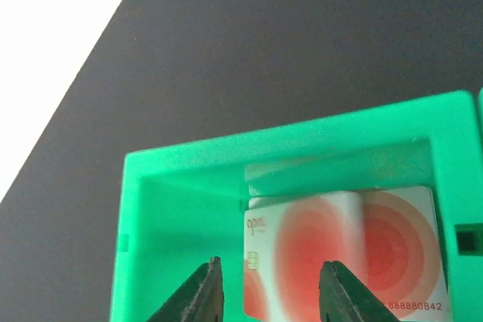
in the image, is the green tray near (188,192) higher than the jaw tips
Yes.
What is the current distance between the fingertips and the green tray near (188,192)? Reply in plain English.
Distance is 6.5 centimeters.
